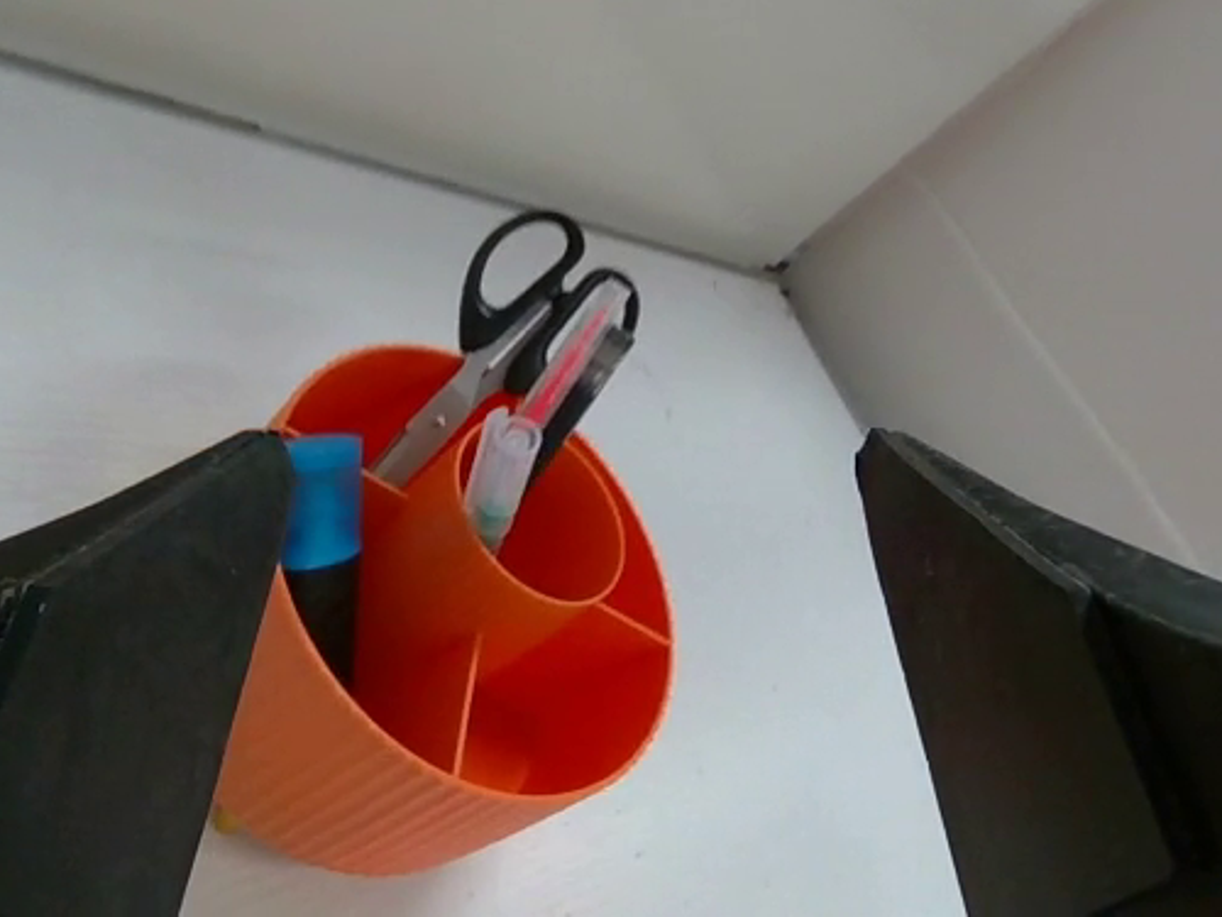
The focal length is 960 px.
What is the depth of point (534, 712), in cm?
33.3
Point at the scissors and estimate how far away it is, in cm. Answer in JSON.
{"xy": [502, 341], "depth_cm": 33.2}
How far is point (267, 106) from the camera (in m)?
0.50
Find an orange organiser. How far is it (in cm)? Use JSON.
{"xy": [509, 695], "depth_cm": 33.2}
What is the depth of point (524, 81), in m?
0.56
